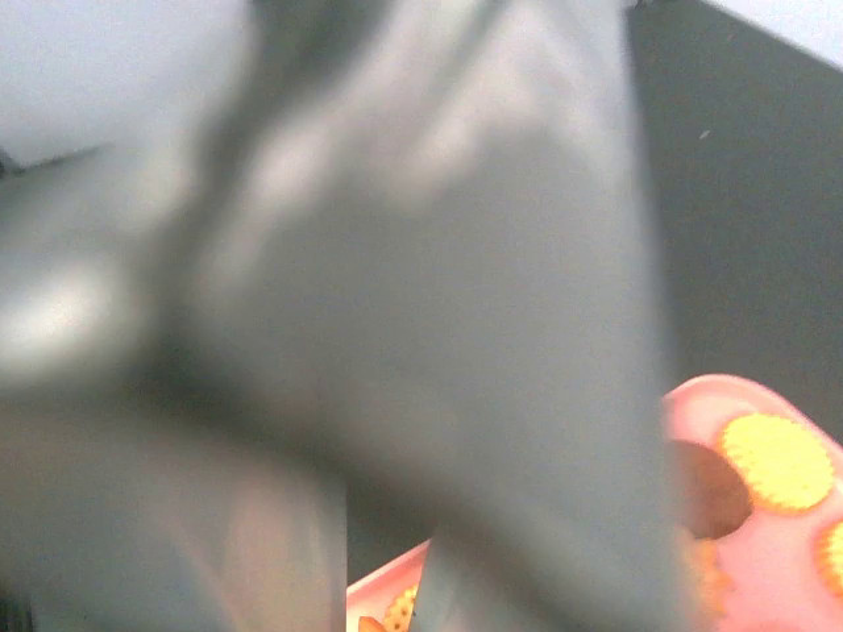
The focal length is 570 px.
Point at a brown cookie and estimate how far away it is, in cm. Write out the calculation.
Position in the image: (717, 493)
Edge pixels: (705, 446), (722, 537)
Span in the image = sqrt((722 - 705)**2 + (537 - 446)**2) = 93 px
True span ~ 4.0 cm
Distance from the camera = focal length * true span / span in the image = 570 * 4.0 / 93 = 24.5 cm
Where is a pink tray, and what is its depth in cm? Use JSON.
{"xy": [779, 599], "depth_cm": 23.4}
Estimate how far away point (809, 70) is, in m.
0.504
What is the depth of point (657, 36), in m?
0.547
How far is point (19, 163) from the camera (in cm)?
49.6
